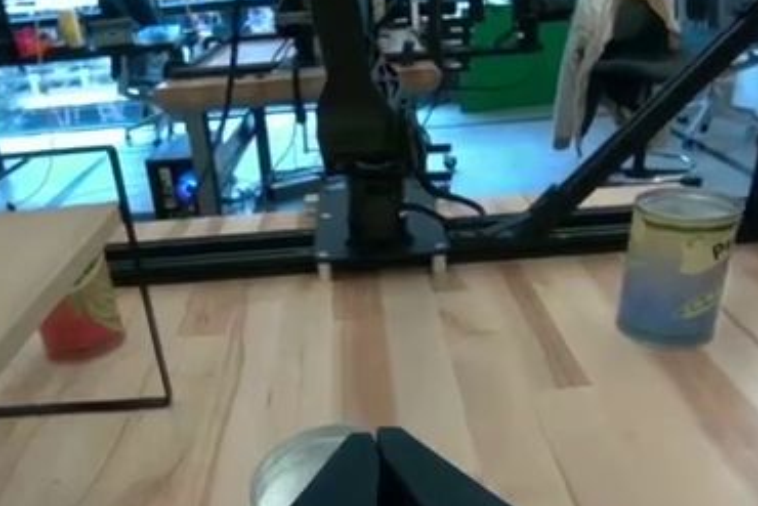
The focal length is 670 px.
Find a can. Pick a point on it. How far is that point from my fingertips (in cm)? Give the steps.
Where the fingertips would meet: at (371, 458), depth: about 11.0 cm
Can: at (683, 216), depth: about 43.6 cm
Ahead = object depth - fingertip depth = 43.6 - 11.0 = 32.6 cm
Right of the fingertips: about 23.7 cm
Down from the fingertips: about -10.2 cm
Total distance = sqrt(ahead^2 + right^2 + down^2) = sqrt(32.6^2 + 23.7^2 + (-10.2)^2) = 41.6 cm
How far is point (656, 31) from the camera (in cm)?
279.3
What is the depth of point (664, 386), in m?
0.436
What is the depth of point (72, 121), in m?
3.636
